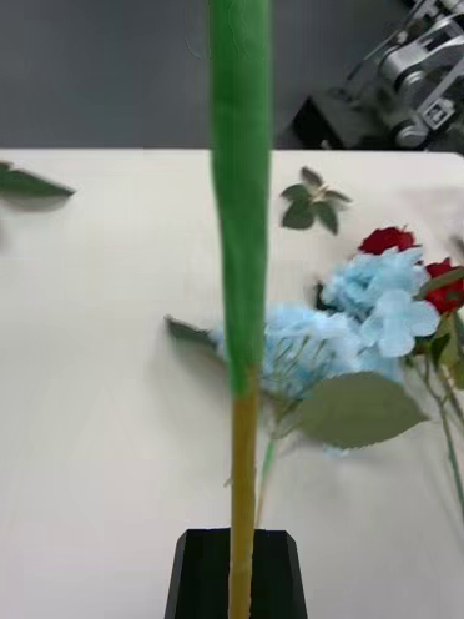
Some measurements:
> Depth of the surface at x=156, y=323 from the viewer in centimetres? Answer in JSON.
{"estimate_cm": 45}
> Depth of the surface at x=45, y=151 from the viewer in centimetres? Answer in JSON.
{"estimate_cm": 50}
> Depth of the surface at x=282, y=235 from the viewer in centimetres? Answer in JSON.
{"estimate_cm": 62}
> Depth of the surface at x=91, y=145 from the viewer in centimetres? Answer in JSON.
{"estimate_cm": 172}
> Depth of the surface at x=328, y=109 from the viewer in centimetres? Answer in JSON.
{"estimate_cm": 240}
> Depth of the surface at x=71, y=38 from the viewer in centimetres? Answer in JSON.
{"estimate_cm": 203}
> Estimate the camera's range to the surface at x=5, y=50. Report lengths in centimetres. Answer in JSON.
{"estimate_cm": 177}
